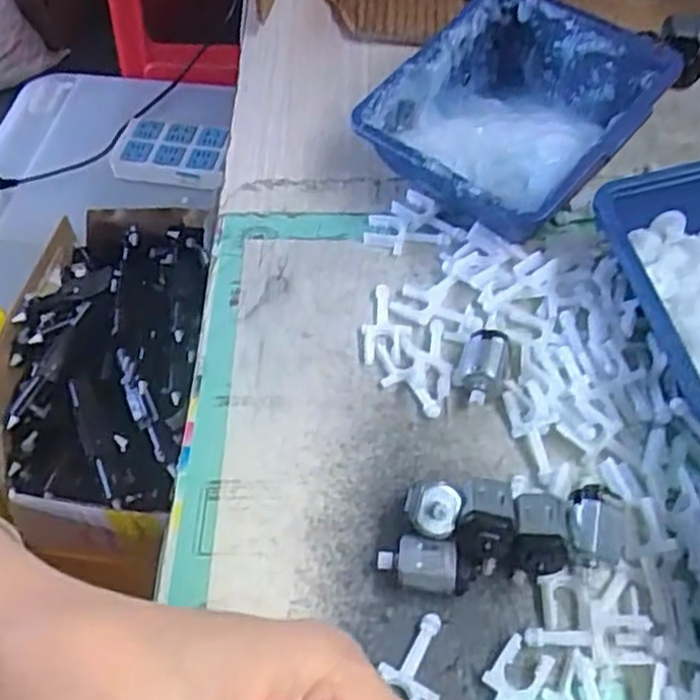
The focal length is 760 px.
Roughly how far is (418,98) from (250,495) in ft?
0.696

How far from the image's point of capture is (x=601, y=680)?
0.254 metres

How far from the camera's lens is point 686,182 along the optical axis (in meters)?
0.326

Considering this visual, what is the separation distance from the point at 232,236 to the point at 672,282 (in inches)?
8.01

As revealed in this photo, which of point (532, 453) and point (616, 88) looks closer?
point (532, 453)

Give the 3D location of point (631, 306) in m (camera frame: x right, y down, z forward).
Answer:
(0.122, -0.019, 0.330)

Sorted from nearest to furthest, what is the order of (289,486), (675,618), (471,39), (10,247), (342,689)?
1. (342,689)
2. (675,618)
3. (289,486)
4. (471,39)
5. (10,247)

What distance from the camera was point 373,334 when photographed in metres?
0.337

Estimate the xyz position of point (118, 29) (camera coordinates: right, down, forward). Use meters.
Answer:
(-0.453, -0.626, 1.497)

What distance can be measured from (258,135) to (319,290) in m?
0.115

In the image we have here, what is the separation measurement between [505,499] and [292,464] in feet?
0.278

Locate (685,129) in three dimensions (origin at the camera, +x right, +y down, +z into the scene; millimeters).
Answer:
(186, -122, 419)

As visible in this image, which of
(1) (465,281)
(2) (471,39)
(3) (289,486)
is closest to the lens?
(3) (289,486)

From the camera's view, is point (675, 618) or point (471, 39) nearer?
point (675, 618)

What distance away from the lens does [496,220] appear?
36.0cm

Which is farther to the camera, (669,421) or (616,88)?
(616,88)

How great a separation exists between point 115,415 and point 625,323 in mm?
444

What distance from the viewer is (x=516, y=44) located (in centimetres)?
40.4

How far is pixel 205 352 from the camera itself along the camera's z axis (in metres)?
0.340

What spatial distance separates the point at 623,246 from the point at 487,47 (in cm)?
14.3

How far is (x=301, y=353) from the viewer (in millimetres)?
334

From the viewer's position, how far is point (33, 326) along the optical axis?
0.694 metres

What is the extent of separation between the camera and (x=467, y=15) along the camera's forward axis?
0.384 metres
